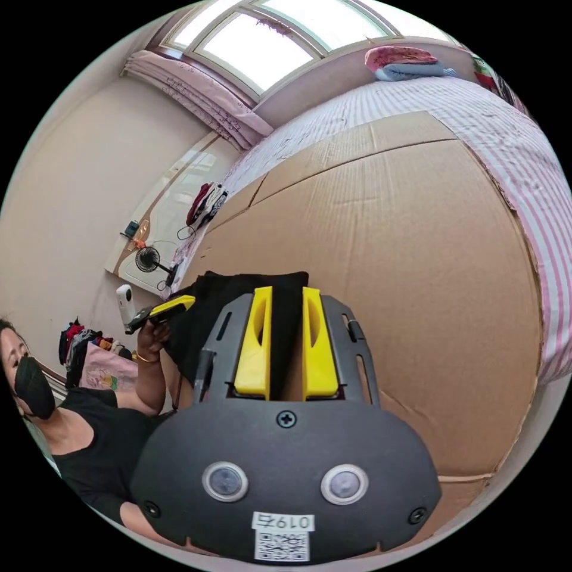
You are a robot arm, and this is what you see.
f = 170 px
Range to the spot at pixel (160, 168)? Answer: I'd estimate 2727 millimetres.
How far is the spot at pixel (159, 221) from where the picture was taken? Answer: The camera is 2807 millimetres from the spot at pixel (159, 221).
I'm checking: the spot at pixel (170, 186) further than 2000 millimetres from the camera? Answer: Yep
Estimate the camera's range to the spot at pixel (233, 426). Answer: It's 95 millimetres away.
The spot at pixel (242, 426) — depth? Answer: The spot at pixel (242, 426) sits about 95 millimetres away.
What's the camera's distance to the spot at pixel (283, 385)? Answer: That's 388 millimetres.
